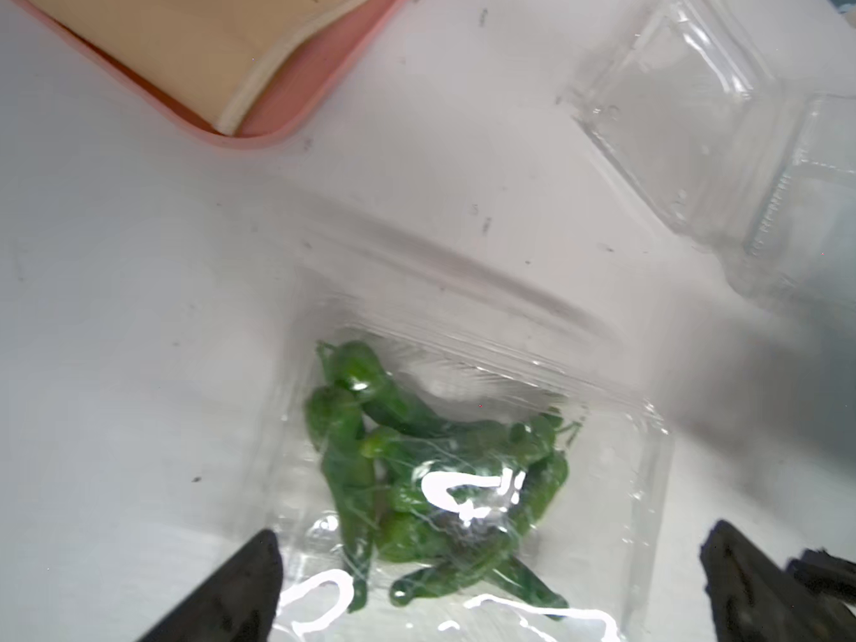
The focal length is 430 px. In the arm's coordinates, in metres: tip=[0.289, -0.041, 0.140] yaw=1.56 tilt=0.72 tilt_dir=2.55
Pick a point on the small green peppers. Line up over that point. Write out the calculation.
Small green peppers: at (399, 460)
Spot straight below the gripper: (391, 463)
Offset right in the image: about 0.003 m
Offset up in the image: about 0.000 m
Image right, in the arm's axes = (cos(yaw), sin(yaw)) = (cos(1.56), sin(1.56)) = (0.011, 1.000)
Image up, in the arm's axes = (-sin(yaw), cos(yaw)) = (-1.000, 0.011)
Move = offset right * image right + offset up * image up = 0.003 * (0.011, 1.000) + 0.000 * (-1.000, 0.011) = (0.000, 0.003) m
New position = tip + move = (0.289, -0.041) + (0.000, 0.003) = (0.289, -0.038) m
Length of the move = sqrt(0.000^2 + 0.003^2) = 0.003 m
Lined up already (within 0.02 m)? 0.003 < 0.02, so yes
